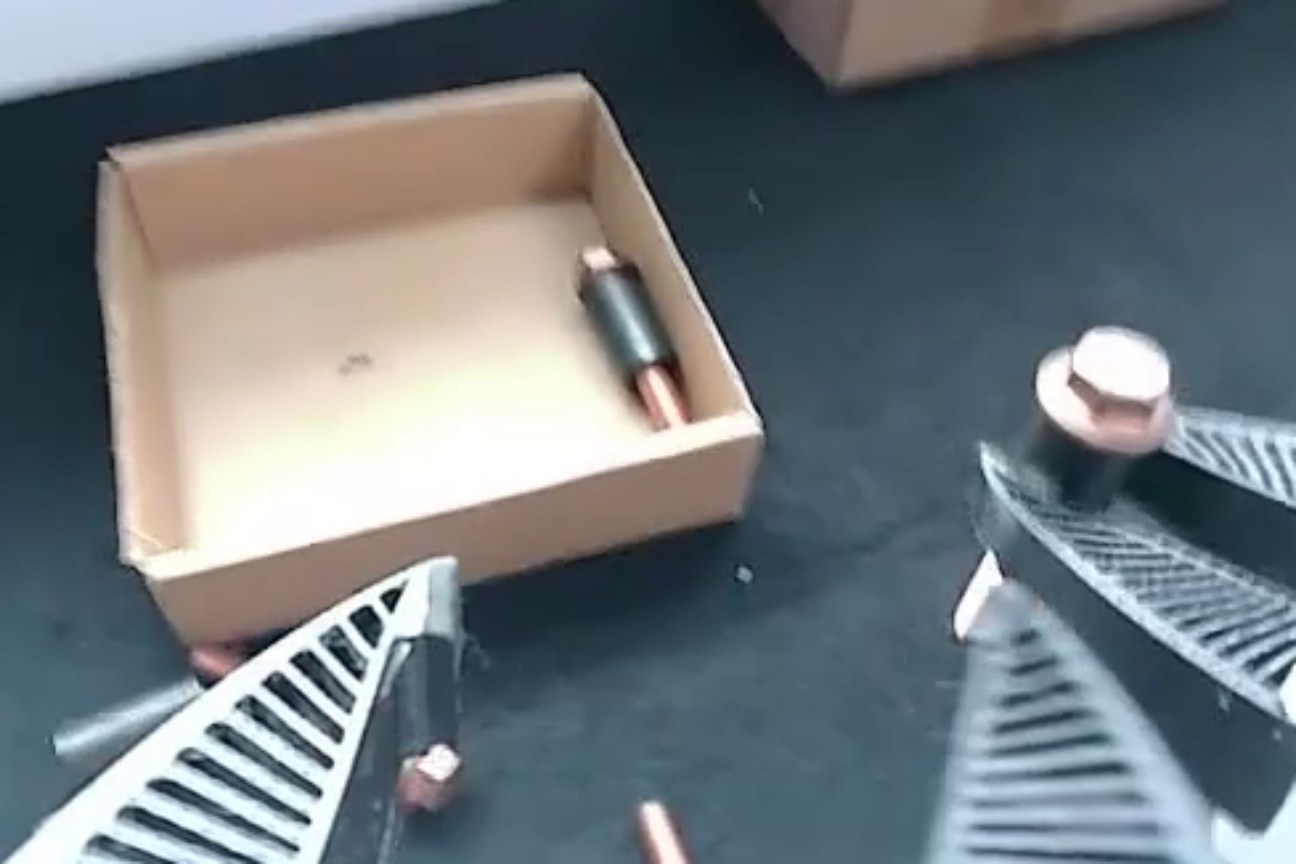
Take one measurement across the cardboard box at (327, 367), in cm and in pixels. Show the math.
Actual size ≈ 16.2 cm
Endpoints: (112, 403), (703, 305)
Apparent size = √((703 − 112)² + (403 − 305)²) = 599 px
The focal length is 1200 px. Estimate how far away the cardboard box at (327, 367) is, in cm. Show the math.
Depth = focal length × actual size ÷ apparent size = 1200 × 16.2 ÷ 599 = 32.5 cm
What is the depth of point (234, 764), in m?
0.096
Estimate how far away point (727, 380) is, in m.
0.324
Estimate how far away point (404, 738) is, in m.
0.115
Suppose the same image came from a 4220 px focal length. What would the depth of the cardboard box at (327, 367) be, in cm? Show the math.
Depth = focal length × actual size ÷ apparent size = 4220 × 16.2 ÷ 599 = 114.1 cm
